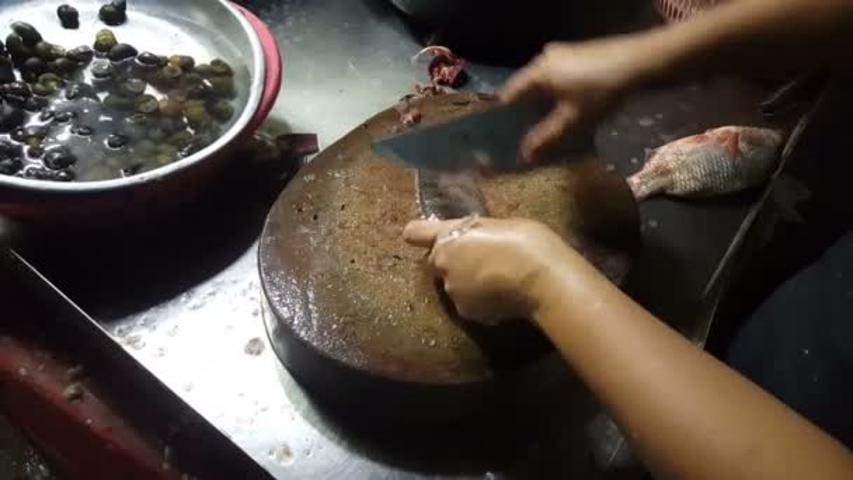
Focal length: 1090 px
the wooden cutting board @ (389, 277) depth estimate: 99.8 cm
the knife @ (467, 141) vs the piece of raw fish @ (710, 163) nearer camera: The knife
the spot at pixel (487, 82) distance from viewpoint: 129.7 cm
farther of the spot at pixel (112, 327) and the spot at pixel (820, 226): The spot at pixel (820, 226)
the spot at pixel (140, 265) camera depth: 108.7 cm
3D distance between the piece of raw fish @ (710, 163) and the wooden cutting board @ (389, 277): 40.8 cm
